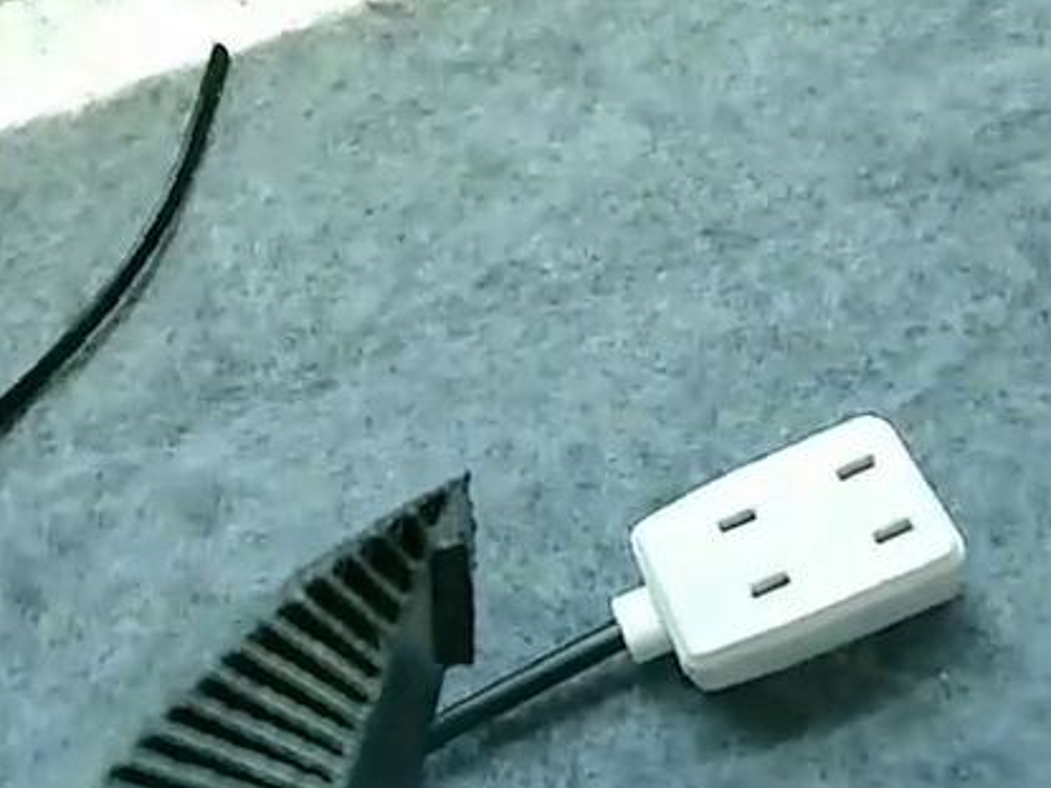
How long is the white outlet socket from one end to the other?
(A) 0.050 meters (B) 0.082 meters (C) 0.030 meters
Answer: (A)
If I'm looking through this camera, how far away is the white outlet socket?
(A) 0.087 meters (B) 0.188 meters (C) 0.040 meters (D) 0.408 meters
Answer: (B)
How wide is the white outlet socket, so I know how far to open the claw?
(A) 0.033 meters (B) 0.015 meters (C) 0.022 meters
Answer: (A)
